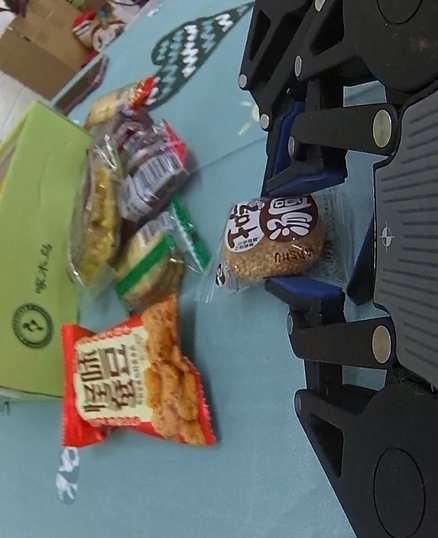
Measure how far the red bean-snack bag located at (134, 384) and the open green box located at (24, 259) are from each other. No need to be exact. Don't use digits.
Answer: Fifteen centimetres.
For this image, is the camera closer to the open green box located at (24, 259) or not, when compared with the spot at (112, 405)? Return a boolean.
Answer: False
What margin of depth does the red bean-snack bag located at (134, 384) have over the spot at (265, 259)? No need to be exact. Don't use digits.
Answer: Five centimetres.
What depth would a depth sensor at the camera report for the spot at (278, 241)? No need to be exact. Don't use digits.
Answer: Fourteen centimetres.
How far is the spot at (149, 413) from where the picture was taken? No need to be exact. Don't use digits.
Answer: Eighteen centimetres.
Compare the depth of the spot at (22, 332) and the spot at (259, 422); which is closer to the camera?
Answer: The spot at (259, 422).
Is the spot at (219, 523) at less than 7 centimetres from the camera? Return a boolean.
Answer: False
